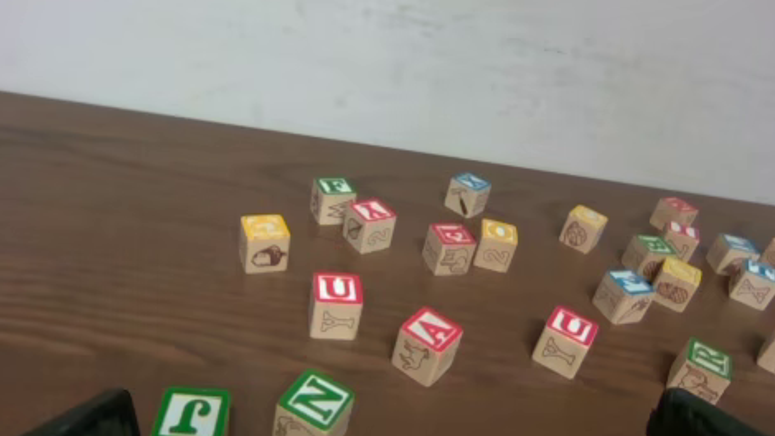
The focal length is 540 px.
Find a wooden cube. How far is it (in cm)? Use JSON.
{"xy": [427, 336], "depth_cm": 31.9}
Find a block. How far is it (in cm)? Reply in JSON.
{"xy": [190, 433], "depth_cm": 23.4}
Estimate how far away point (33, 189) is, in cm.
41.8
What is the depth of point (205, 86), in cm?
57.0
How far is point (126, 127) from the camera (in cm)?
53.7
